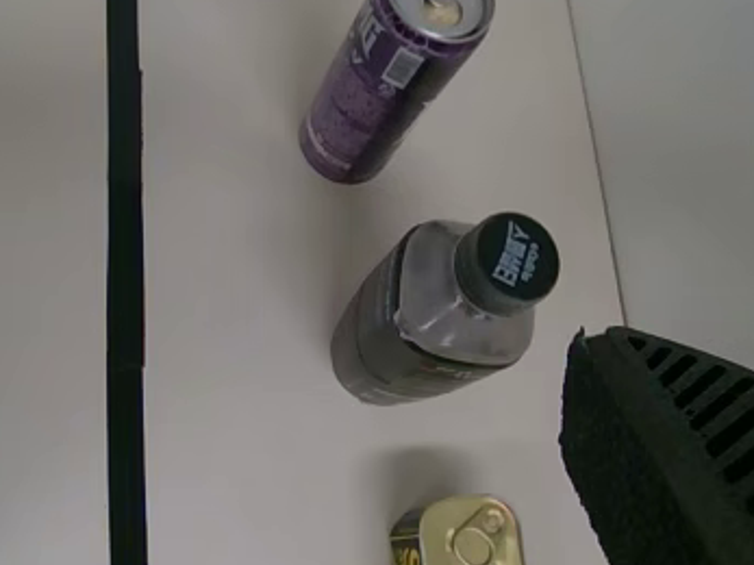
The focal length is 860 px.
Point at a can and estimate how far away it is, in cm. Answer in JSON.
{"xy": [422, 20], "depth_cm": 38.4}
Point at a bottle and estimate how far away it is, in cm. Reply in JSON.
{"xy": [442, 318], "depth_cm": 36.3}
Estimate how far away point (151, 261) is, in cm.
46.9
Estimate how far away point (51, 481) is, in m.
0.421
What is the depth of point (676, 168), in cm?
50.8
